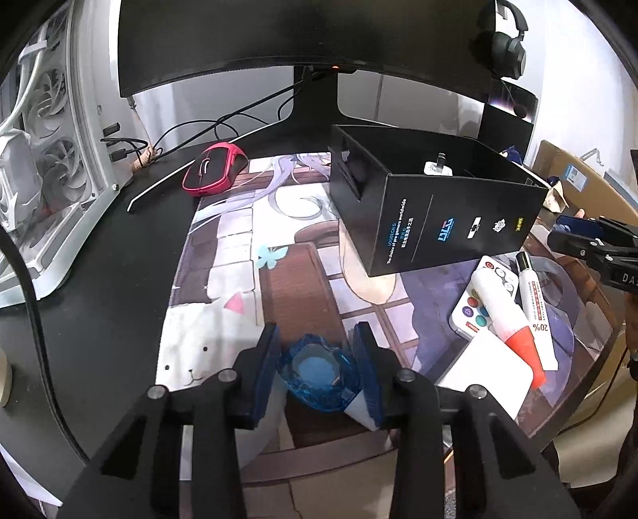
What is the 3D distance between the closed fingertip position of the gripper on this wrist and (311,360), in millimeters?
24

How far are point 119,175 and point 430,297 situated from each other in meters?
0.42

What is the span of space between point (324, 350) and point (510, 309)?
0.357ft

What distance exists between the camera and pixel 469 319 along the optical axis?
12.6 cm

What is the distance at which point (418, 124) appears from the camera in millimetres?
513

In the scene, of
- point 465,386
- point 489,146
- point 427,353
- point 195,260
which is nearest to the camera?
point 465,386

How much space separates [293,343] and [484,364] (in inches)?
3.89

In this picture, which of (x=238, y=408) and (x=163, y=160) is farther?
(x=163, y=160)

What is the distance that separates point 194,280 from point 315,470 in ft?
0.46

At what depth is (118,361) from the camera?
10.8 cm

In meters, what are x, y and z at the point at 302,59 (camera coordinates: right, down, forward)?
(-0.020, -0.266, 0.233)

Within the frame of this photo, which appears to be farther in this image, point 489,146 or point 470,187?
point 489,146

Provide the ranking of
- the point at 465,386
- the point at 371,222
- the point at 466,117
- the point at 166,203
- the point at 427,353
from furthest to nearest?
the point at 466,117 → the point at 166,203 → the point at 371,222 → the point at 427,353 → the point at 465,386

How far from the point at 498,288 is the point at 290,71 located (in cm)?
50.6

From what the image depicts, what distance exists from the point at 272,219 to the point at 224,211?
0.05 meters

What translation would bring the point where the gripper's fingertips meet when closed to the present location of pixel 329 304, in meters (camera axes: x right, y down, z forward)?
(0.007, -0.011, 0.015)

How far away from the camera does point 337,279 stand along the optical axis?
159 millimetres

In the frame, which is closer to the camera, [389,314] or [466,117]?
[389,314]

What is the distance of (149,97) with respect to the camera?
347 millimetres

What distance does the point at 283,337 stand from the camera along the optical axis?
5.08 inches

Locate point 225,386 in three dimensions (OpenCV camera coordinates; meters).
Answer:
(-0.029, 0.038, 0.067)

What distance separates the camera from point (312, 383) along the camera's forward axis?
0.10 meters

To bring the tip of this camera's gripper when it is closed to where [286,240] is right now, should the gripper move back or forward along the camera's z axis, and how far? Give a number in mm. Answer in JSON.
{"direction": "forward", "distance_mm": 58}

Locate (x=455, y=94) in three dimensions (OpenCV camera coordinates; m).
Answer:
(0.378, -0.469, 0.467)

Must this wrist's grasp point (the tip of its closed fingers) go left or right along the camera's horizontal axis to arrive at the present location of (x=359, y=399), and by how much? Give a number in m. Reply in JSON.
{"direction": "right", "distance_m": 0.018}

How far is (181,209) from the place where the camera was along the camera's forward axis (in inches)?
9.00

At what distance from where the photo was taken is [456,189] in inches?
4.77
